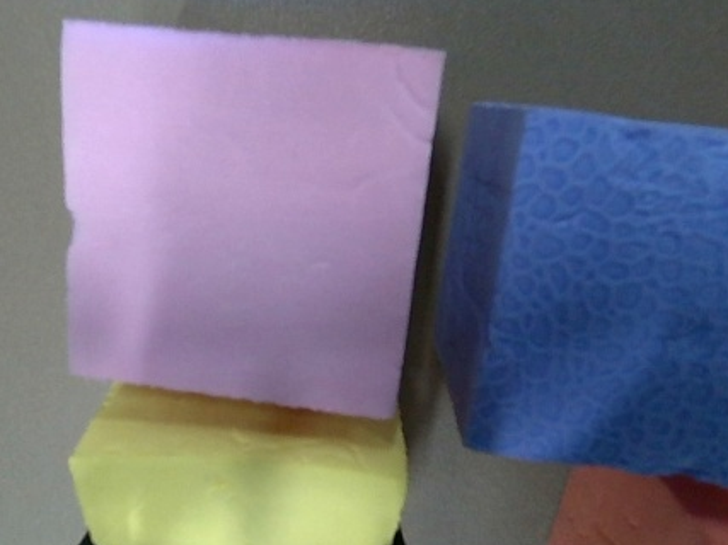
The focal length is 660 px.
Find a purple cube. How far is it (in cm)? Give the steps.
Pixel: (643, 302)
Edge pixels: (624, 469), (662, 122)
Size in the image = sqrt((662 - 624)^2 + (469 - 122)^2) = 349 px
Real size ≈ 5.8 cm
Depth = focal length * real size / size in the image = 660 * 5.8 / 349 = 11.0 cm
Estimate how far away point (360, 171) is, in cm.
10.5
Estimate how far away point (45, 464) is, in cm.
19.6
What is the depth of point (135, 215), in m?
0.11
